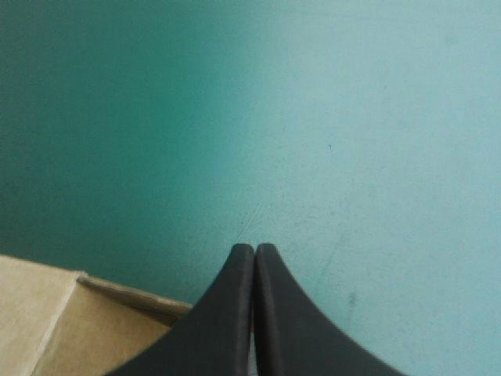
Distance from the claw tips to the box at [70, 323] is estimated at 29.8 cm.
